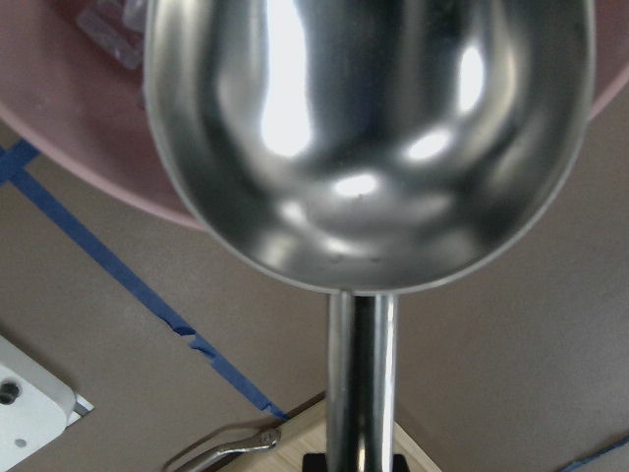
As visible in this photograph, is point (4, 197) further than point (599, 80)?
Yes

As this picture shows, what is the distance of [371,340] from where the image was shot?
105 mm

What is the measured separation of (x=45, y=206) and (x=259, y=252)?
0.157 metres

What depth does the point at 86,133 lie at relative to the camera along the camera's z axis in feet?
0.434

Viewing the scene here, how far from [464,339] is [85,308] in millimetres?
221

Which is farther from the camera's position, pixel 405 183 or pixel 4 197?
pixel 4 197

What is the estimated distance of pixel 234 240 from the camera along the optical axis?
0.117 m

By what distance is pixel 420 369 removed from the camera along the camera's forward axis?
0.287 metres

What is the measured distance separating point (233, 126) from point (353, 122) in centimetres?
3.3

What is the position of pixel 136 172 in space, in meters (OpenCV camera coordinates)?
(-0.052, -0.018, 0.133)

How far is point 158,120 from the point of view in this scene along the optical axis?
11.7 cm

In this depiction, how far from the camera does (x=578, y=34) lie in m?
0.112

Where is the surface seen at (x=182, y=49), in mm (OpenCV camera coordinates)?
(-34, -48, 117)

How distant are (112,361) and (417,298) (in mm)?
180

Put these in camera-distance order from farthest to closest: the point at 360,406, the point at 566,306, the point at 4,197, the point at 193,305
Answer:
the point at 566,306 > the point at 193,305 > the point at 4,197 > the point at 360,406

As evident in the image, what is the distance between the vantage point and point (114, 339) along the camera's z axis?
25.7 cm

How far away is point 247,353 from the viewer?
0.883ft

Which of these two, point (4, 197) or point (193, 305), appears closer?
point (4, 197)

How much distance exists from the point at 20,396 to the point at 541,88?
11.37 inches

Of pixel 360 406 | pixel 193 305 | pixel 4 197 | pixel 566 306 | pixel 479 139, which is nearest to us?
pixel 360 406

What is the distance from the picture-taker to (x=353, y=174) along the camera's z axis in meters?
0.127

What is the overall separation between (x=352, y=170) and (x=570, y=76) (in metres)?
0.060

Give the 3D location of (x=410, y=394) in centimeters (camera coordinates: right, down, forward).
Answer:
(6.1, 10.4, 29.5)
